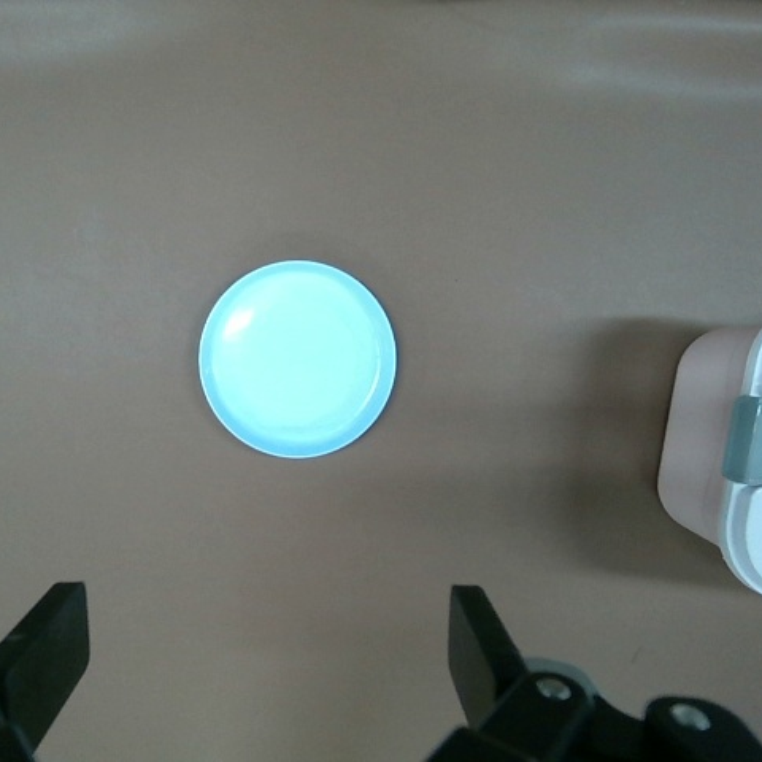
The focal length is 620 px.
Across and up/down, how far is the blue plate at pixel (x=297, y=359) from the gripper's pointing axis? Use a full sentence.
Move the gripper 0.1 centimetres to the right and 5.1 centimetres up.
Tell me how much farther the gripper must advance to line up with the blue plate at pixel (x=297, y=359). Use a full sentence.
The forward distance from the fingertips along the approach axis to the blue plate at pixel (x=297, y=359) is 43.6 centimetres.
